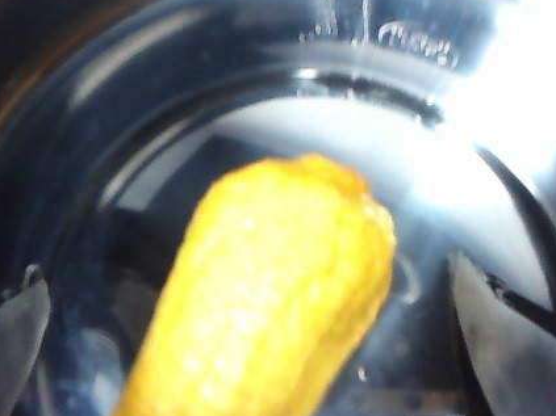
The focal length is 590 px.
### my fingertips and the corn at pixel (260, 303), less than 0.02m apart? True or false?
False

